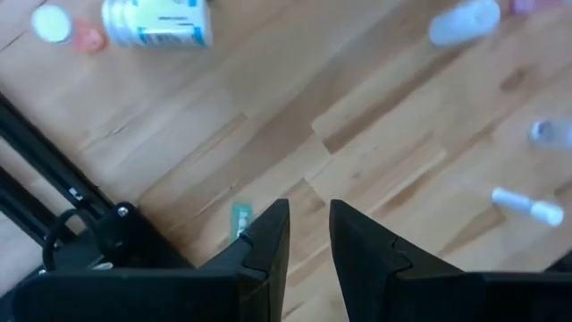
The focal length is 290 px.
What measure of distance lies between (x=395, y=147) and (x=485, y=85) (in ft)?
0.420

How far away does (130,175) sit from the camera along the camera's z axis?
311 millimetres

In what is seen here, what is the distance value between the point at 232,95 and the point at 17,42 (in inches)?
8.08

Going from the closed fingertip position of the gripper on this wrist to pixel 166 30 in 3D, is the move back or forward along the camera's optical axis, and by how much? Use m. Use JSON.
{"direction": "forward", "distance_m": 0.130}

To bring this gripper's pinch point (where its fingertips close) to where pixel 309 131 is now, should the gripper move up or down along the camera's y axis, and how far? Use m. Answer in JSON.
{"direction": "up", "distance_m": 0.054}

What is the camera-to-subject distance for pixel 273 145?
0.321m

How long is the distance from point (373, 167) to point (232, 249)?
0.974ft

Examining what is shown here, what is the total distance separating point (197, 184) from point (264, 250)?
0.272 metres

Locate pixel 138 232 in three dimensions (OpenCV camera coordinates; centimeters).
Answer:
(-15.5, 7.1, 30.0)

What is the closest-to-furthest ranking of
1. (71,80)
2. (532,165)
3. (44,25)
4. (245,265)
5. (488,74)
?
(245,265) → (44,25) → (71,80) → (488,74) → (532,165)

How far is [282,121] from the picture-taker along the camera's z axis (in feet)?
1.041

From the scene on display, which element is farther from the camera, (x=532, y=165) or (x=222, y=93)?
(x=532, y=165)

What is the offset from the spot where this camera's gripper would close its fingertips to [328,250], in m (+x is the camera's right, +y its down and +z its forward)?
(0.040, 0.089, 0.248)

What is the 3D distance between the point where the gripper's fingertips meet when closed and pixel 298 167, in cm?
22.1

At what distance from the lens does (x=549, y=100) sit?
0.349m

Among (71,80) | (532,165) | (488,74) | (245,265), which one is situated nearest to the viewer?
(245,265)

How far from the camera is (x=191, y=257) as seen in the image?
0.338m

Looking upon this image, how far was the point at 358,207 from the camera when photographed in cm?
34.9

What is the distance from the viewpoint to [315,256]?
356mm

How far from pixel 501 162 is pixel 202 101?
367 mm

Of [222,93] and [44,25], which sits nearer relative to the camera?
[44,25]

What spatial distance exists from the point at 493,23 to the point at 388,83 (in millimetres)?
105

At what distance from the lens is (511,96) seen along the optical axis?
0.342 metres

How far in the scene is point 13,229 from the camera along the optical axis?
0.998 feet

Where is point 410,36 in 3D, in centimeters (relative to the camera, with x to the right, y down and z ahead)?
(13.4, -13.9, 31.4)

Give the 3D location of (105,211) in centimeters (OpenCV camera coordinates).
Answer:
(-18.8, 5.0, 29.7)

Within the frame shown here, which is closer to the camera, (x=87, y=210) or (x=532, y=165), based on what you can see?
(x=87, y=210)
